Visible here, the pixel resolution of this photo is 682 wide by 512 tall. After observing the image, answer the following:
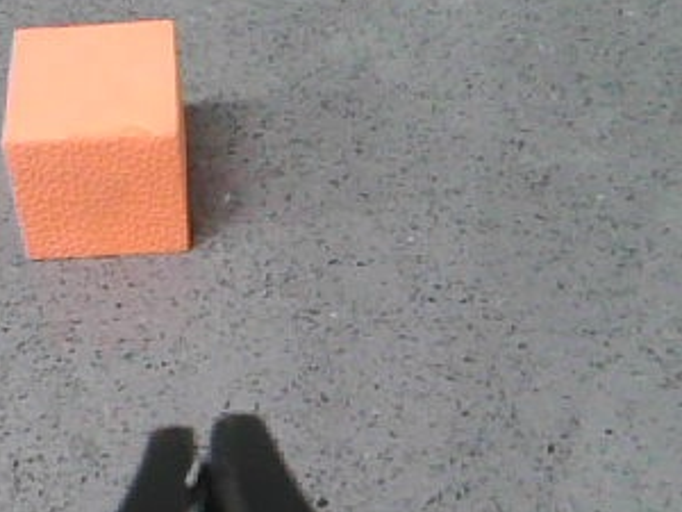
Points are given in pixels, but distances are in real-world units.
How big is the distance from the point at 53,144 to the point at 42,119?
11mm

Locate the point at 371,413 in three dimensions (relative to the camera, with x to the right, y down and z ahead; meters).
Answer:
(0.009, 0.050, 0.366)

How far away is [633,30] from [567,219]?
0.389 ft

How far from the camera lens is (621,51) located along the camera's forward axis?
1.603 ft

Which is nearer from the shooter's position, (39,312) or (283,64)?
(39,312)

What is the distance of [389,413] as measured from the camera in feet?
1.20

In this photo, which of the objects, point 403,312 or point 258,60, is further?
point 258,60

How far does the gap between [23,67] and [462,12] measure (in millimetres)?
210

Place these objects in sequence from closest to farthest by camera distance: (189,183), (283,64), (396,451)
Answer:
(396,451), (189,183), (283,64)

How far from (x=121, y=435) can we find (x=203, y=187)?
4.43 inches

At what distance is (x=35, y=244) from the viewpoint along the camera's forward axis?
0.40 metres

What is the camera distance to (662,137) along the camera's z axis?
455 millimetres

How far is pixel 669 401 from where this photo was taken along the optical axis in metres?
0.38

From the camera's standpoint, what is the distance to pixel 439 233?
1.370 ft

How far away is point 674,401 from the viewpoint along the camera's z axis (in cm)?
37.5

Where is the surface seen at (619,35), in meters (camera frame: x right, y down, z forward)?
(0.118, -0.095, 0.495)

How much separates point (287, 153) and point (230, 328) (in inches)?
3.50

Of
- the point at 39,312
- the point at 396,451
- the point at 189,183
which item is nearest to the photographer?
the point at 396,451

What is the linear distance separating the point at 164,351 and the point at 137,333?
13mm

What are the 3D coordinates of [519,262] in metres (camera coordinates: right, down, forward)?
(0.063, 0.002, 0.410)

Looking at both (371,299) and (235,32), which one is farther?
(235,32)

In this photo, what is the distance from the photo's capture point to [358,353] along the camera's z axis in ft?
1.25

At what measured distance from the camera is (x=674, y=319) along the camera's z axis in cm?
39.6
